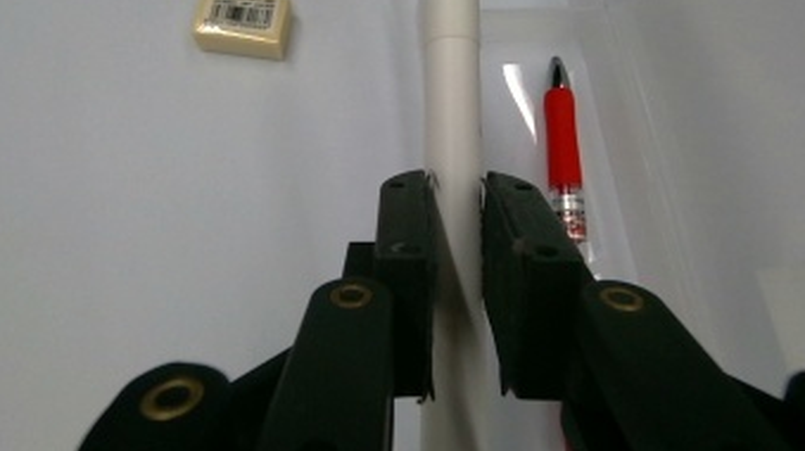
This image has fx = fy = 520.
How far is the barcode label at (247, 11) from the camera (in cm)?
19.5
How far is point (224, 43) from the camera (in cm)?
19.3
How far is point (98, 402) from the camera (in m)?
0.156
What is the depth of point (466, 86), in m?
0.091
